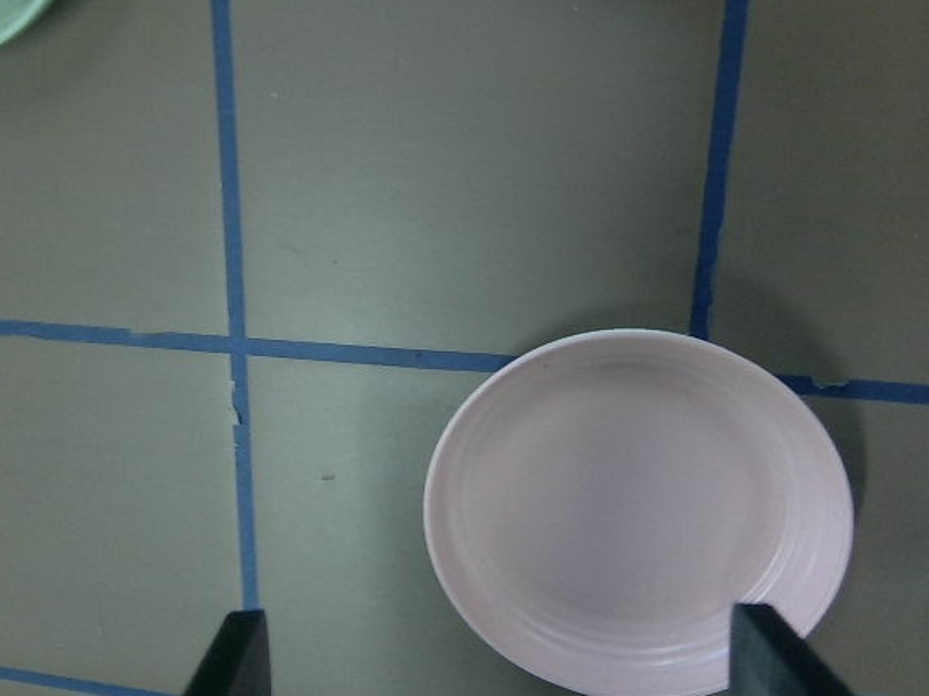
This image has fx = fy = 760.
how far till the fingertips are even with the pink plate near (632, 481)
Roughly 23.0 cm.
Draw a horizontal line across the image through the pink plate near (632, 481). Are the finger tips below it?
Yes.
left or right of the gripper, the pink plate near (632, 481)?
I'd say right.
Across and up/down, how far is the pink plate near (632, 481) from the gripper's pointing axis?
Shift 8.8 cm right and 3.5 cm down.
